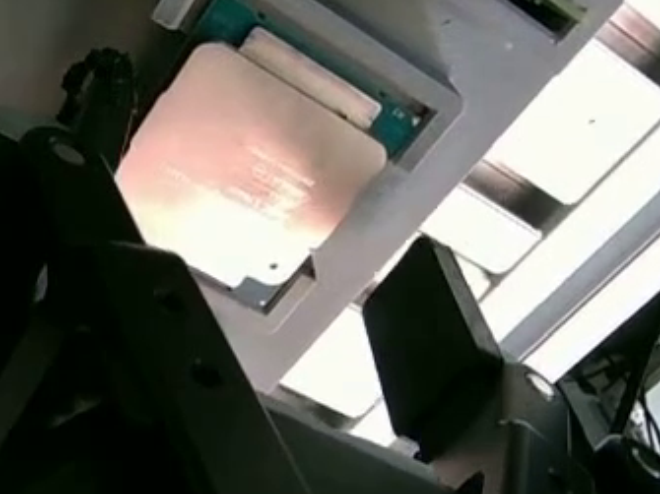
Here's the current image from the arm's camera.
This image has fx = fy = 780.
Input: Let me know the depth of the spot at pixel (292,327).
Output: around 18.8 cm
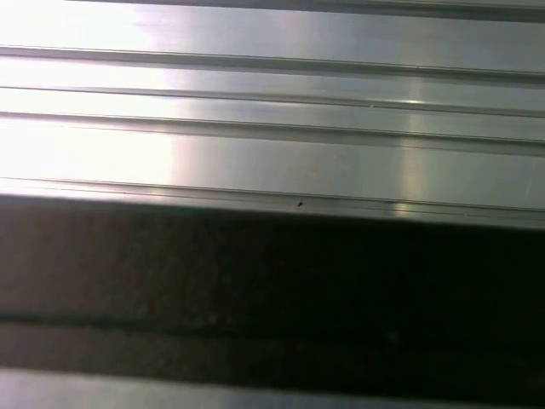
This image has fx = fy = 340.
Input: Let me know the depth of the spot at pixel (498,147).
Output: around 19.7 cm
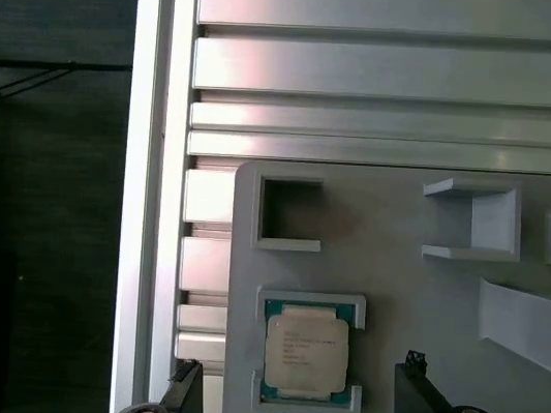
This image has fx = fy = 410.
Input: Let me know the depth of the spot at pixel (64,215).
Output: around 109.9 cm
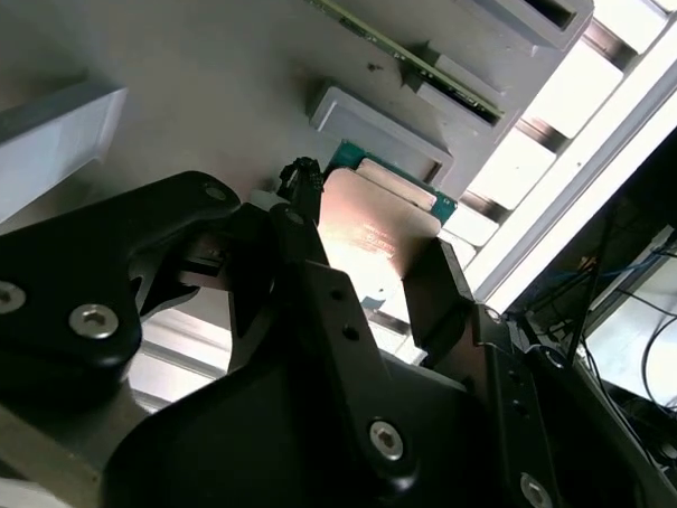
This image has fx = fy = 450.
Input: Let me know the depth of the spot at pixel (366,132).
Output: around 17.0 cm
